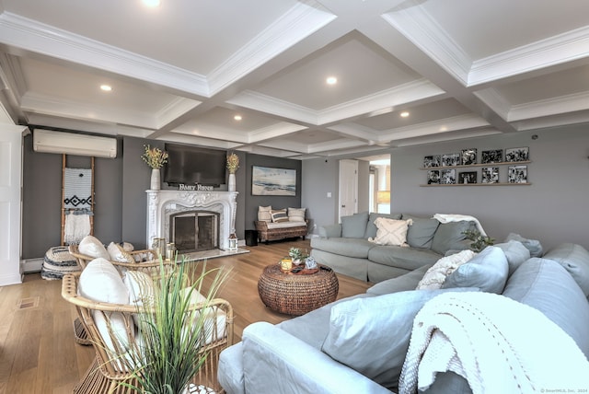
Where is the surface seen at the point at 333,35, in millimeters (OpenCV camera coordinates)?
(269, -1112, 1924)

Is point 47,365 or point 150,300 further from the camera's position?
point 47,365

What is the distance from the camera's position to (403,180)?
19.6 ft

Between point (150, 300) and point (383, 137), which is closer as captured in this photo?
point (150, 300)

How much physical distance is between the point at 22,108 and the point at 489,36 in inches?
201

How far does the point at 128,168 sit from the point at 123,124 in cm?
108

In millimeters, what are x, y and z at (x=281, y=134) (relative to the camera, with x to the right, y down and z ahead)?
(-239, -1111, 4996)

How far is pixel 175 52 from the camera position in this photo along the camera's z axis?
2.48m

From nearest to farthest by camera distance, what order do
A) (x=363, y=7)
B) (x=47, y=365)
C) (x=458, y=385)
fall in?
(x=458, y=385), (x=363, y=7), (x=47, y=365)

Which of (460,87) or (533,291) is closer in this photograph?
(533,291)

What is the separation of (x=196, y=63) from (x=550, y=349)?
9.92 feet

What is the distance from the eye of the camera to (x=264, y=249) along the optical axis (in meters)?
6.38

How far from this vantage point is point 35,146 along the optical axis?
419 cm

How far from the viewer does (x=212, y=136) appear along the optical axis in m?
5.25

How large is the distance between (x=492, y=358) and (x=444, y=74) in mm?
2459

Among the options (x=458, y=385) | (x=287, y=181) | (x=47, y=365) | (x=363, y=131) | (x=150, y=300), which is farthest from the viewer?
(x=287, y=181)

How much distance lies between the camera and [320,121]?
4227 millimetres

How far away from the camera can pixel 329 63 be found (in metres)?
2.67

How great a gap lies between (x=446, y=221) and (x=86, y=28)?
14.8 feet

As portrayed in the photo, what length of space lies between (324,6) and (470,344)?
1806mm

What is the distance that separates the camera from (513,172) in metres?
4.61

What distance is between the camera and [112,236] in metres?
5.05

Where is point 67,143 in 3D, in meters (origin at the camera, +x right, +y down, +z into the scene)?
(-3.57, -0.85, 4.39)
